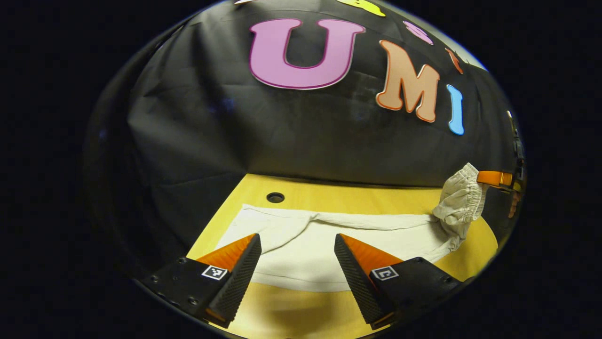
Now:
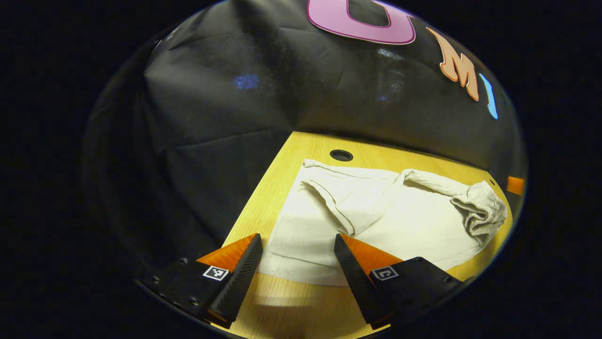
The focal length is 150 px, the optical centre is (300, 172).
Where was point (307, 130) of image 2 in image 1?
[258, 173]
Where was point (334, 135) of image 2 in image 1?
[279, 176]
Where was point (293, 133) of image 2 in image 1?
[246, 175]
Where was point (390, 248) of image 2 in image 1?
[285, 269]
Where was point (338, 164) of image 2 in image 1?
[269, 206]
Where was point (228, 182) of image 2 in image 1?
[199, 213]
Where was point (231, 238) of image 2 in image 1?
[193, 252]
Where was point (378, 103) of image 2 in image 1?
[310, 148]
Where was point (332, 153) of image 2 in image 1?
[268, 196]
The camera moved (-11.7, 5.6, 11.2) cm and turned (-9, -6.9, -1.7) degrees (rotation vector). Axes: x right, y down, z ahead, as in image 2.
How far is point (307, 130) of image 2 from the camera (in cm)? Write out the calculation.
Same point in image 1: (258, 173)
Lens distortion: too large to triangulate
Depth ≈ 43.6 cm
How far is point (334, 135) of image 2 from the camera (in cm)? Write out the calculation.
Same point in image 1: (279, 176)
Lens distortion: too large to triangulate
Depth ≈ 44.0 cm
